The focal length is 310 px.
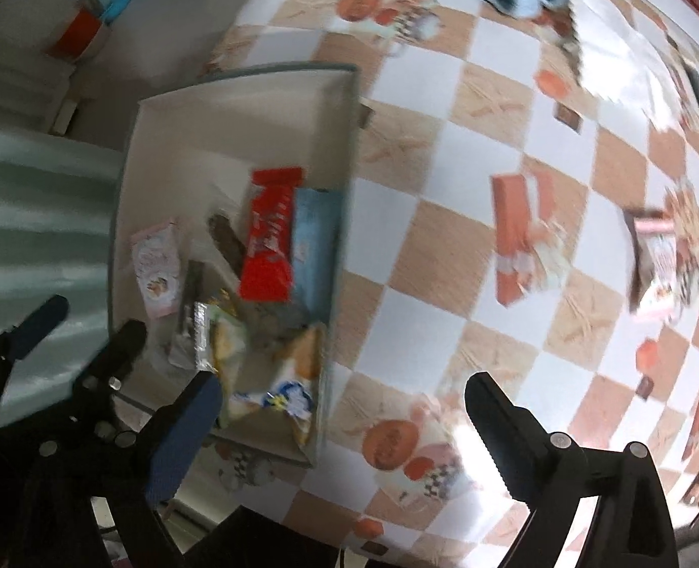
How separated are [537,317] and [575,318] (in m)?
0.034

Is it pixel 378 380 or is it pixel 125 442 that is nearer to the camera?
pixel 125 442

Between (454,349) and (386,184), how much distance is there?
0.407ft

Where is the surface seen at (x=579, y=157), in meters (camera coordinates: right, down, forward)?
(0.179, -0.099, 0.179)

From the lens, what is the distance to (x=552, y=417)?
0.631ft

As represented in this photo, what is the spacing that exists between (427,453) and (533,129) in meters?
0.262

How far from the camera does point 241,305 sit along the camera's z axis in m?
0.218

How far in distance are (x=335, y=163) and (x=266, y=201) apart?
5.5cm

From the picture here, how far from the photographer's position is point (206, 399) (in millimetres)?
92

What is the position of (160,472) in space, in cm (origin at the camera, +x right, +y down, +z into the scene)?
(-4.9, 4.9, 6.0)

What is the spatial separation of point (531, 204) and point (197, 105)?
28.5cm

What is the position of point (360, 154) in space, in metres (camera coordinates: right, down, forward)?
(0.008, -0.093, 0.210)

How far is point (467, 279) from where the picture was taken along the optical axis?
0.202 metres

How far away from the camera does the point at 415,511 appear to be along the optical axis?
21.5cm

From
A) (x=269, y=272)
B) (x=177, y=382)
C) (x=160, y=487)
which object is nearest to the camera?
(x=160, y=487)

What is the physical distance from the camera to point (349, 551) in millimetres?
227

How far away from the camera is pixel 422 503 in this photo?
214 mm

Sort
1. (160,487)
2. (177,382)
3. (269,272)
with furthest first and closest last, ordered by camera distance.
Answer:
(177,382) > (269,272) > (160,487)

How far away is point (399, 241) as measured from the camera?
208 millimetres

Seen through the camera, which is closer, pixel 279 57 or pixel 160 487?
pixel 160 487

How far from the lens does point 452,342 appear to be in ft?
0.674

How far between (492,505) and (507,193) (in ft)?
0.850

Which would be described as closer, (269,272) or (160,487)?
(160,487)
